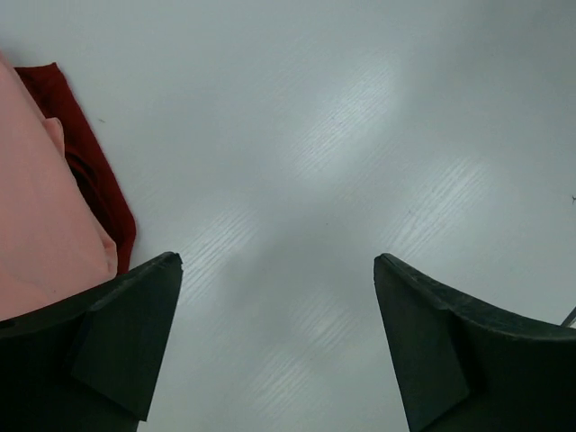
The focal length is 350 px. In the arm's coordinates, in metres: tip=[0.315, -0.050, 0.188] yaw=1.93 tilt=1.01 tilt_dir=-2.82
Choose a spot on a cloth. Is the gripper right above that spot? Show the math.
Cloth: pixel (45, 81)
Where the gripper would land: (271, 262)
Offset right in the picture ≈ -0.200 m
Offset up in the picture ≈ 0.158 m
Picture right, in the arm's axes = (cos(yaw), sin(yaw)) = (cos(1.93), sin(1.93)) = (-0.352, 0.936)
Picture up, in the arm's axes = (-sin(yaw), cos(yaw)) = (-0.936, -0.352)
Move = offset right × picture right + offset up × picture up = -0.200 × (-0.352, 0.936) + 0.158 × (-0.936, -0.352) = (-0.077, -0.243) m
New position = tip + move = (0.315, -0.050) + (-0.077, -0.243) = (0.238, -0.293) m
Length of the move = √((-0.077)² + (-0.243)²) = 0.255 m
Lined up (within 0.02 m)? 0.255 ≥ 0.02, so no
